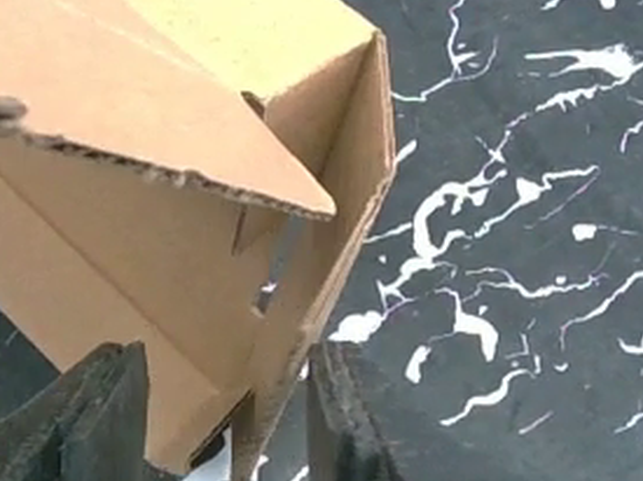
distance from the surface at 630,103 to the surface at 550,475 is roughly 0.13 m
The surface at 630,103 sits 0.31 m from the camera.
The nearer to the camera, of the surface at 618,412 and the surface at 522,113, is the surface at 618,412.
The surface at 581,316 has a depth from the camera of 0.27 m.
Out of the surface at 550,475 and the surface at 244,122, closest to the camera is the surface at 244,122.
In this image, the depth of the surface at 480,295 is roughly 0.27 m.
